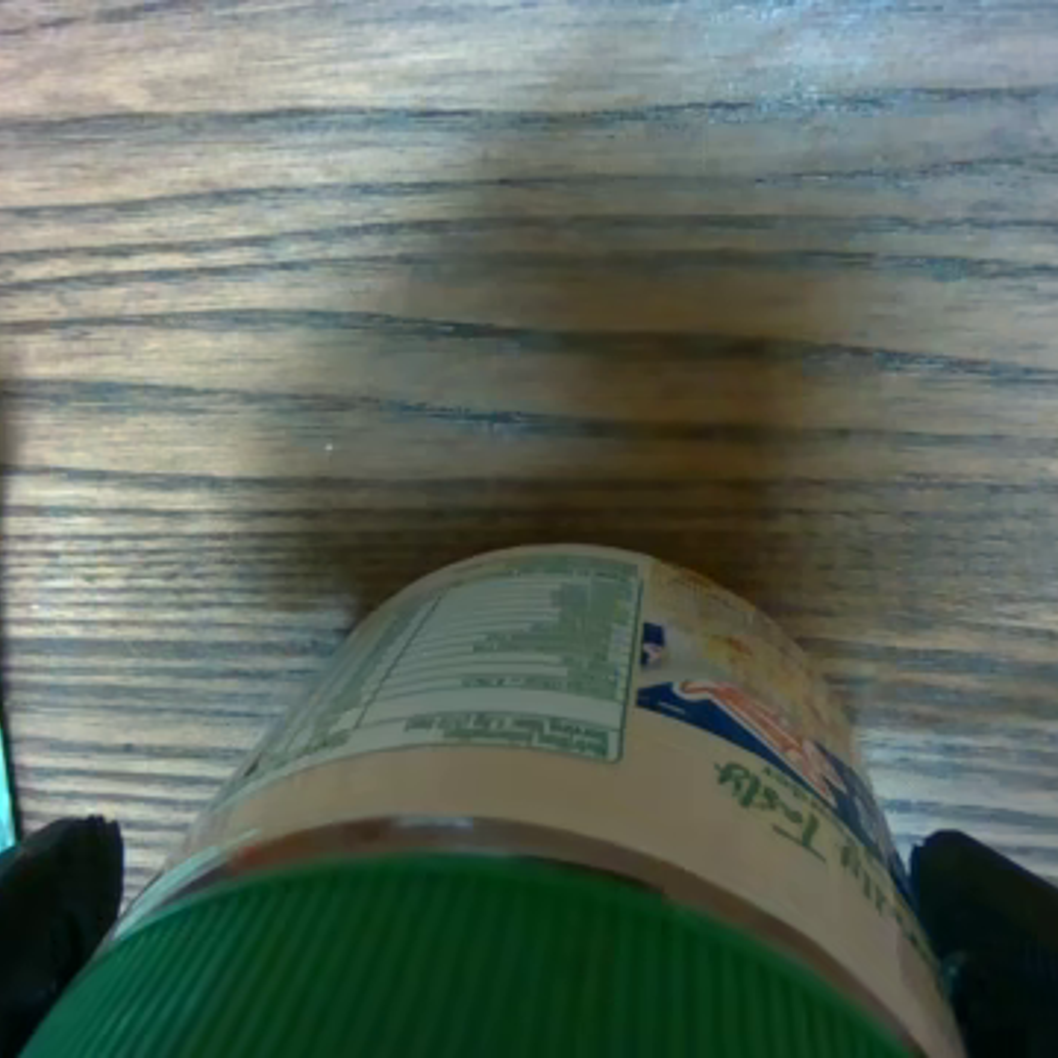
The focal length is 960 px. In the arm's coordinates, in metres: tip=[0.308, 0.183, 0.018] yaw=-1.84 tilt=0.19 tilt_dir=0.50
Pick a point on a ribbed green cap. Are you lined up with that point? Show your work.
Ribbed green cap: pixel (412, 956)
Spot straight below the gripper: (539, 742)
Error right in the image ≈ 0.000 m
Error up in the image ≈ 0.022 m (as if seen from straight overhead; perspective puts the point's pixel below the landing spot)
Image right, in the arm's axes = (cos(yaw), sin(yaw)) = (cos(-1.84), sin(-1.84)) = (-0.266, -0.964)
Image up, in the arm's axes = (-sin(yaw), cos(yaw)) = (0.964, -0.266)
Move = error right · image right + error up · image up = 0.000 · (-0.266, -0.964) + 0.022 · (0.964, -0.266) = (0.021, -0.006) m
Goal = tip + move = (0.308, 0.183) + (0.021, -0.006) = (0.329, 0.177) m
Distance to move = √(0.021² + (-0.006)²) = 0.022 m
Lined up (within 0.02 m)? 0.022 ≥ 0.02, so no
